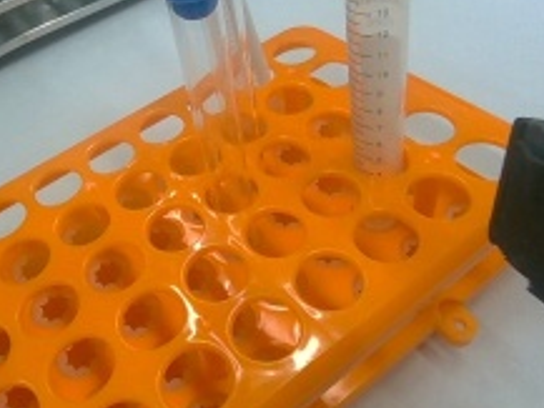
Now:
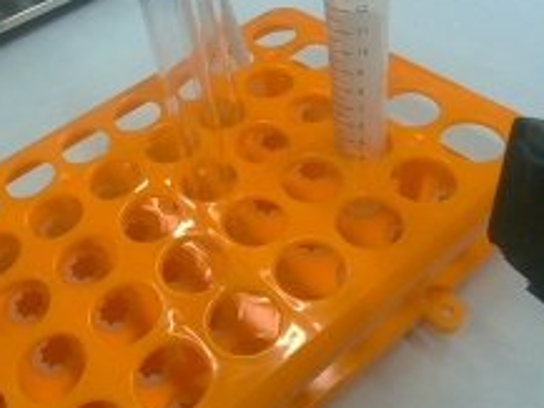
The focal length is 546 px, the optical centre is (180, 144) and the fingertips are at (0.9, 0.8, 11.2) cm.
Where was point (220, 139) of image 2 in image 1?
[242, 153]
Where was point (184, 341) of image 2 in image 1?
[207, 347]
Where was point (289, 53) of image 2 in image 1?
[309, 71]
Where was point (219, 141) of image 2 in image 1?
[241, 155]
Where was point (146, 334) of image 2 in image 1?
[170, 339]
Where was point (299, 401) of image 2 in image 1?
out of view
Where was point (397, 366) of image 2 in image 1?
[411, 377]
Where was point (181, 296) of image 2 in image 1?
[205, 303]
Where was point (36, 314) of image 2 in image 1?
[61, 318]
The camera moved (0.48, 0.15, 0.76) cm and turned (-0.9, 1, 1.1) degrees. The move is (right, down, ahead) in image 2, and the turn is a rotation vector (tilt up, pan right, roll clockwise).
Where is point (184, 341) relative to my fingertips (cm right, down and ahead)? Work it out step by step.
Match in image 1: (207, 347)
Lens distortion: small
With the camera's turn undone = (207, 347) rotated by (0.9, -1, -1.1) degrees = (201, 337)
Shift in x = 201 − 184 = 17 px
Pixels from centre = 201 − 180 = 21 px
Depth = (focal length × move right − pixels from centre × move ahead) ÷ shift = (546 × 0.48 − 21 × 0.76) ÷ 17 = (262.08 − 15.96) ÷ 17 = 246.12 ÷ 17 = 14.5 cm
Right of the camera = (x − centre x) × depth ÷ focal length = (184 − 180) × 14.5 ÷ 546 = 0.1 cm
Down from the camera = (y − centre y) × depth ÷ focal length = (341 − 144) × 14.5 ÷ 546 = 5.2 cm
Offset = (right, down, depth) − fingertips = (0.1, 5.2, 14.5) − (0.9, 0.8, 11.2) = (-0.8, 4.4, 3.3) cm
Between the fingers? no
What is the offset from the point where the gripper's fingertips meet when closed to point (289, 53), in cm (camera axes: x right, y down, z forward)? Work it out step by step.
Match in image 1: (309, 71)
Lens distortion: small
With the camera's turn undone = (309, 71) rotated by (0.9, -1, -1.1) degrees = (298, 60)
Shift in x = 298 − 289 = 9 px, too small to triangulate
Depth by eye ≈ 21.3 cm
Right of the camera = (x − centre x) × depth ÷ focal length = (289 − 180) × 21.3 ÷ 546 = 4.3 cm
Down from the camera = (y − centre y) × depth ÷ focal length = (53 − 144) × 21.3 ÷ 546 = -3.5 cm
Offset = (right, down, depth) − fingertips = (4.3, -3.5, 21.3) − (0.9, 0.8, 11.2) = (3.4, -4.3, 10.1) cm
Between the fingers? no
